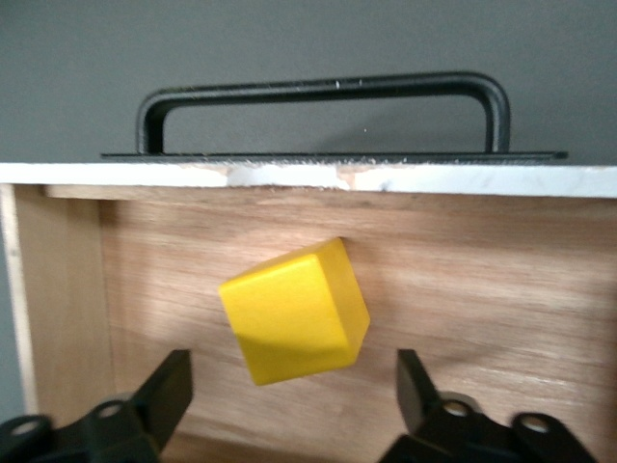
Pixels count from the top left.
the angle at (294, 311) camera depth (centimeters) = 15
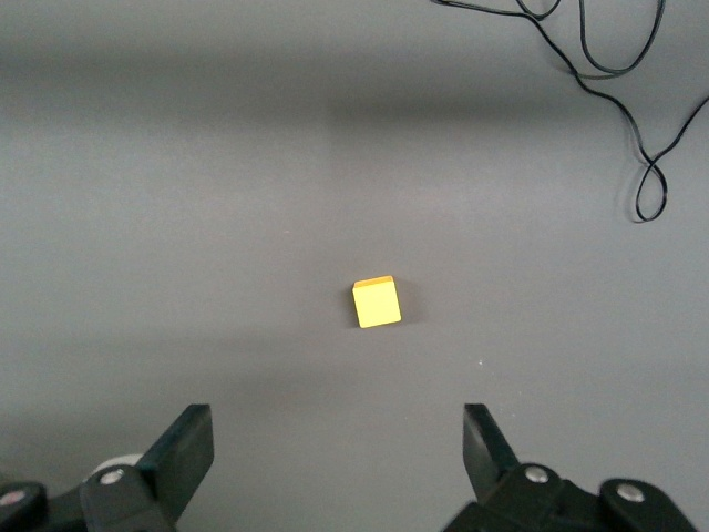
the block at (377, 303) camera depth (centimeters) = 52
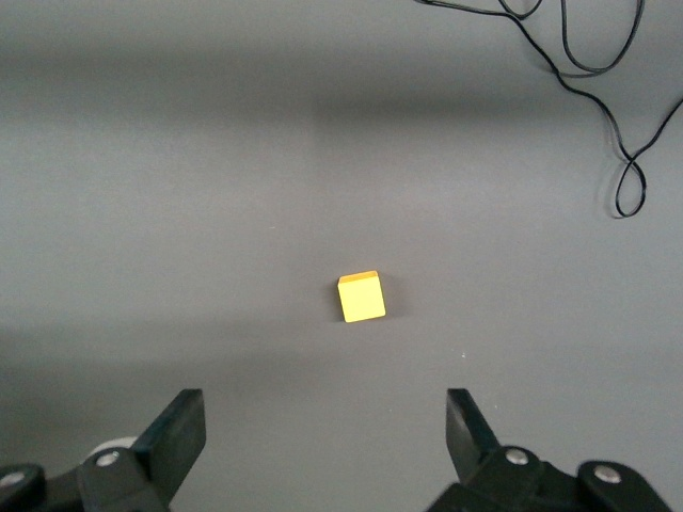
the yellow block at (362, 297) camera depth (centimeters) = 51
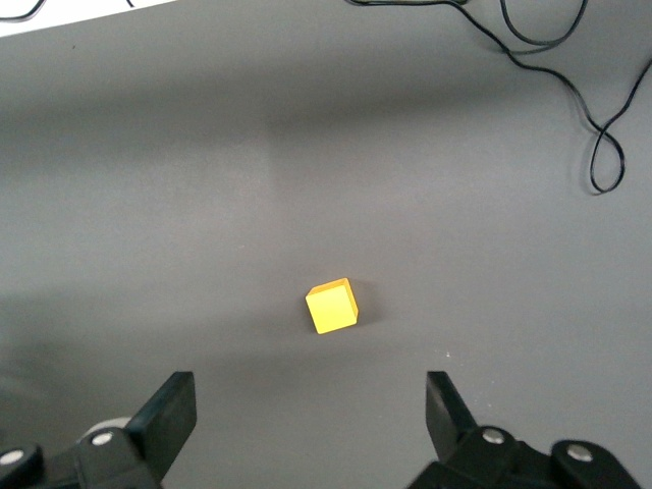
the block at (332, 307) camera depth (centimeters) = 48
